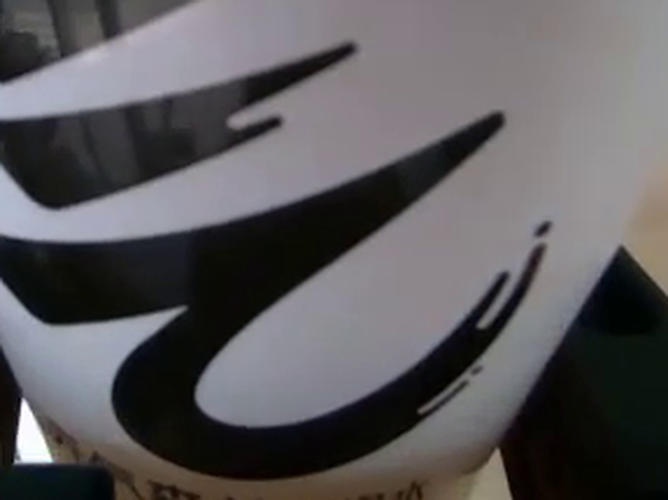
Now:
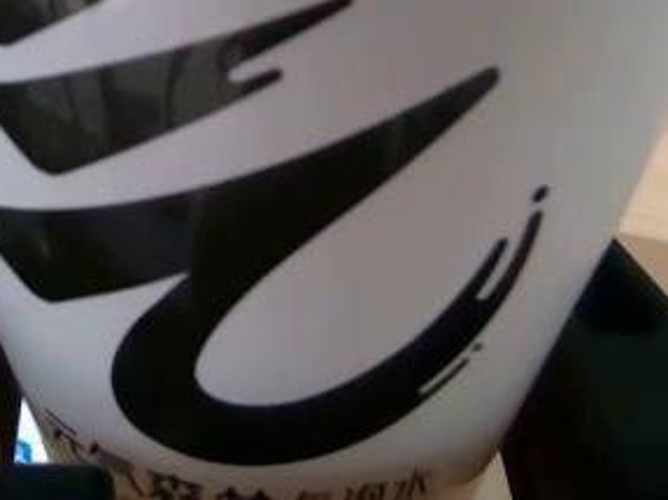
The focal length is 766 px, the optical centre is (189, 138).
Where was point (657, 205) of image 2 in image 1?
out of view
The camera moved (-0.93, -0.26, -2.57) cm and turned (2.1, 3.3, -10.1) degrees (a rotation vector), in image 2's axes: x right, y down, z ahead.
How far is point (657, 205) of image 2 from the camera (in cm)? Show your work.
Same point in image 1: out of view, so can't triangulate
Estimated depth ≈ 56.9 cm
